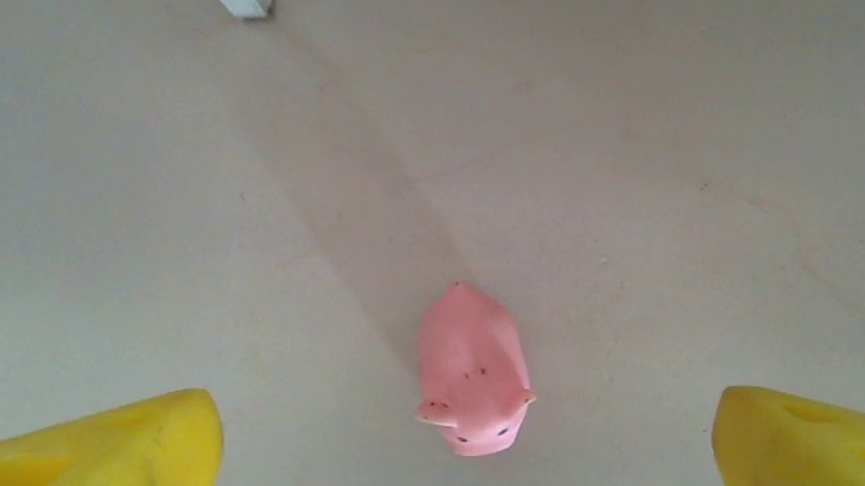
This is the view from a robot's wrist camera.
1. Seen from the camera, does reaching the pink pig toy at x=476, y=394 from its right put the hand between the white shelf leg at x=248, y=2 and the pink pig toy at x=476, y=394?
no
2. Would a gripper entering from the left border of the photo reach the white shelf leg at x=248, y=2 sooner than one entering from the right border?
yes
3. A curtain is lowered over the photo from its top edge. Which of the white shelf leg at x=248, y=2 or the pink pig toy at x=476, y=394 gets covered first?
the white shelf leg
